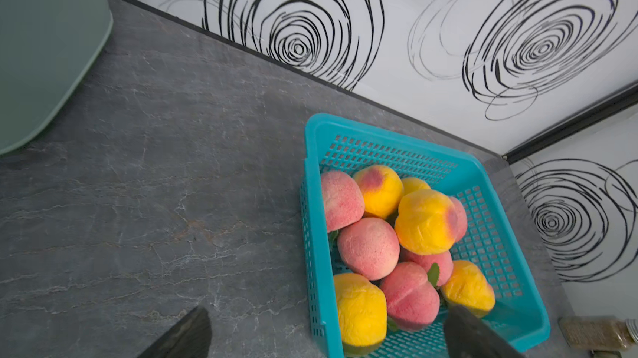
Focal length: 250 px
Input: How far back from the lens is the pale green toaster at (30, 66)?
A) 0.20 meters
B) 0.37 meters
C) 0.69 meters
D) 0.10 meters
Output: A
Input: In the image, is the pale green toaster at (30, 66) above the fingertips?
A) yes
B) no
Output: A
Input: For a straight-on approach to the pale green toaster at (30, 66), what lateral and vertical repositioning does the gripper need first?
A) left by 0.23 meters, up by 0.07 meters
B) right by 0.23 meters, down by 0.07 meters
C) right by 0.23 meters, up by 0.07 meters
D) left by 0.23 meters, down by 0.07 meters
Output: A
